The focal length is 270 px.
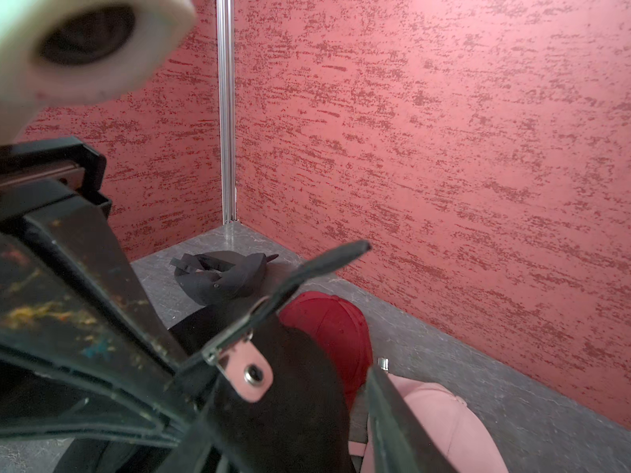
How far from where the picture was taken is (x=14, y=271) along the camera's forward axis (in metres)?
0.06

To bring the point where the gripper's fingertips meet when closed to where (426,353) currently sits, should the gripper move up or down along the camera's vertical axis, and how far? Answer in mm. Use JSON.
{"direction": "down", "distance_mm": 177}

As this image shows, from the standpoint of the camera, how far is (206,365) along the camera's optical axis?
3.16 inches

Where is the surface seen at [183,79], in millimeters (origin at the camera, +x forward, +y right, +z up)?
(683, -349, 389)

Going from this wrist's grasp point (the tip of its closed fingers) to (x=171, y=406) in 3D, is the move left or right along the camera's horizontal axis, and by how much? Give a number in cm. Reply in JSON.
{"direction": "left", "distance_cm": 3.9}

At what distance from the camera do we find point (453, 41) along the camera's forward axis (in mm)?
447

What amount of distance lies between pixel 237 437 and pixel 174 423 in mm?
28

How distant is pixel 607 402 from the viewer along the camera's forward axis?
489 mm

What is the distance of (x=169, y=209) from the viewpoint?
0.78 m

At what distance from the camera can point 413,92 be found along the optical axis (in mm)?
505

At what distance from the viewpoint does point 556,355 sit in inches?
20.05

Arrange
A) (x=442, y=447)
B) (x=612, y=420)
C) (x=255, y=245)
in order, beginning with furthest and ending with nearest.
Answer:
(x=255, y=245) > (x=612, y=420) > (x=442, y=447)

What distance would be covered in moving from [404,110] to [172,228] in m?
0.71

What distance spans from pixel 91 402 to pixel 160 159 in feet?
2.48

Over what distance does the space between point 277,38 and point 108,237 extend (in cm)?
71.9

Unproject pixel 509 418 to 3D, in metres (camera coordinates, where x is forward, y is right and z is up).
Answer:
(0.474, 0.331, -0.291)

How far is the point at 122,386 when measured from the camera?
71 mm

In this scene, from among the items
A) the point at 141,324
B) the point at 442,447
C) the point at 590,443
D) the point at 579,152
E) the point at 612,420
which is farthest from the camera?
the point at 612,420

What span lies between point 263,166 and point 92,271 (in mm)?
768

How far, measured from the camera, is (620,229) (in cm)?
40.9

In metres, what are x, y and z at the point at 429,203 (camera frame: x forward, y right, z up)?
(0.553, 0.232, 0.063)

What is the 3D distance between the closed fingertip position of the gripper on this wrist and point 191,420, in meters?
0.04

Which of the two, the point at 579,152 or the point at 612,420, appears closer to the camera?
the point at 579,152

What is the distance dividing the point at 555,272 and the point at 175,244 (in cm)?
86.9

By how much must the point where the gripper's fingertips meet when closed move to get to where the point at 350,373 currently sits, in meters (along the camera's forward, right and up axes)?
(0.349, 0.060, -0.162)

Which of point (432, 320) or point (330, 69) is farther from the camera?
point (432, 320)

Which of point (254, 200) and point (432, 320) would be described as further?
point (254, 200)
